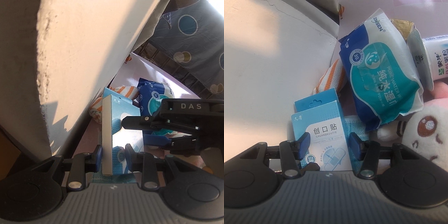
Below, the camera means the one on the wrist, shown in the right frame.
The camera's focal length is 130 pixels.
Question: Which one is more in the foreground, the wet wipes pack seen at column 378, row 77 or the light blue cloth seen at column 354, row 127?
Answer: The wet wipes pack

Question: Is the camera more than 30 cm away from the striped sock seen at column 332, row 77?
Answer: No

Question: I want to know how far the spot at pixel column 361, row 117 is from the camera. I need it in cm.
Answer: 15 cm

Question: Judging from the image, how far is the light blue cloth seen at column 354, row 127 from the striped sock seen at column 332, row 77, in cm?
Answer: 8 cm

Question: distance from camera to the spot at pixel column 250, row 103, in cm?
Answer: 15 cm

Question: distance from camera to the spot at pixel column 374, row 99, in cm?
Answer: 14 cm

